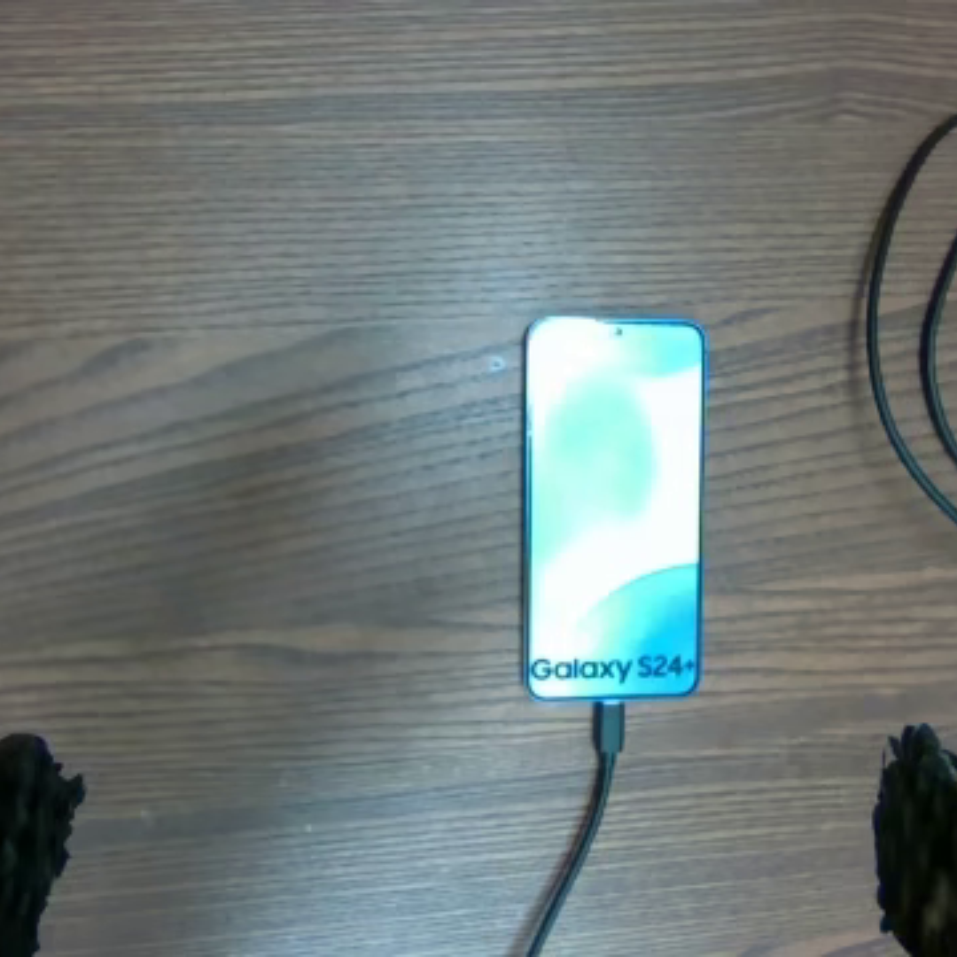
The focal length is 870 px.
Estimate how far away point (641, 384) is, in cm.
35.7
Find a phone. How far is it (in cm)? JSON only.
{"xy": [615, 370], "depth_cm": 35.5}
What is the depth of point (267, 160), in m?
0.343
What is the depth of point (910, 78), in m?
0.375
